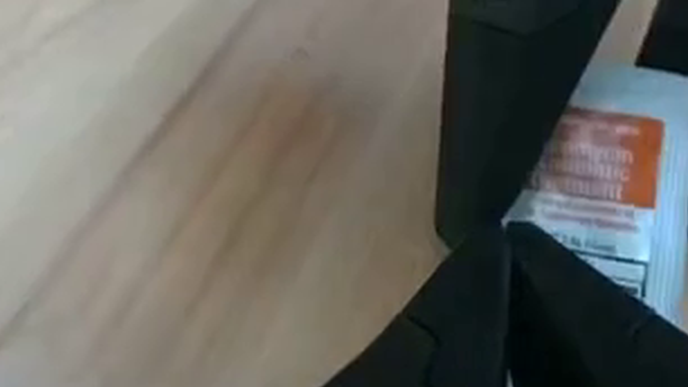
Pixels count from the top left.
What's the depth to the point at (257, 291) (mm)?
123mm

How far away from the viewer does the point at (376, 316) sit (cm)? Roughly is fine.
12cm

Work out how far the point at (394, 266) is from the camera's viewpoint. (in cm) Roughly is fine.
13cm

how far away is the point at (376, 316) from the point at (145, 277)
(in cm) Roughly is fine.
4cm

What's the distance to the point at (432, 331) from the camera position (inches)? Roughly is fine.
3in

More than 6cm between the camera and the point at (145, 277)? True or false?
true

